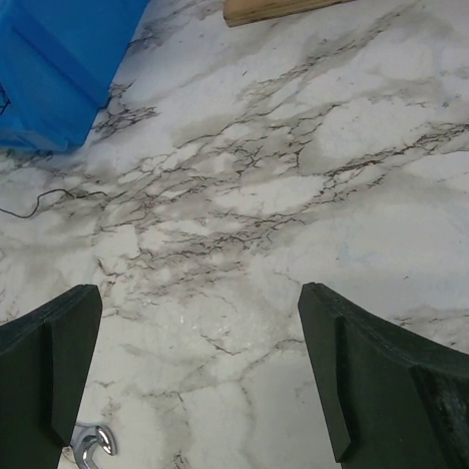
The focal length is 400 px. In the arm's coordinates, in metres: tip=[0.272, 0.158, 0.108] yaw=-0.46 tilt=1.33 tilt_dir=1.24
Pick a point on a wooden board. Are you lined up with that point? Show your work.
Wooden board: pixel (251, 14)
Spot straight below the gripper: (278, 337)
Gap right in the image ~ 0.004 m
Gap up in the image ~ 0.254 m
Image right, in the arm's axes = (cos(yaw), sin(yaw)) = (cos(-0.46), sin(-0.46)) = (0.896, -0.444)
Image up, in the arm's axes = (-sin(yaw), cos(yaw)) = (0.444, 0.896)
Move = gap right * image right + gap up * image up = 0.004 * (0.896, -0.444) + 0.254 * (0.444, 0.896) = (0.116, 0.226) m
Target = tip + move = (0.272, 0.158) + (0.116, 0.226) = (0.388, 0.384) m
Distance to move = sqrt(0.116**2 + 0.226**2) = 0.254 m
Lined up (within 0.02 m)? 0.254 >= 0.02, so no
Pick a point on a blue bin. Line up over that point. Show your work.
Blue bin: pixel (42, 59)
Spot straight below the gripper: (278, 337)
Gap right in the image ~ -0.148 m
Gap up in the image ~ 0.216 m
Image right, in the arm's axes = (cos(yaw), sin(yaw)) = (cos(-0.46), sin(-0.46)) = (0.896, -0.444)
Image up, in the arm's axes = (-sin(yaw), cos(yaw)) = (0.444, 0.896)
Move = gap right * image right + gap up * image up = -0.148 * (0.896, -0.444) + 0.216 * (0.444, 0.896) = (-0.037, 0.259) m
Target = tip + move = (0.272, 0.158) + (-0.037, 0.259) = (0.235, 0.417) m
Distance to move = sqrt((-0.037)**2 + 0.259**2) = 0.262 m
Lined up to begin with (within 0.02 m)? 0.262 >= 0.02, so no
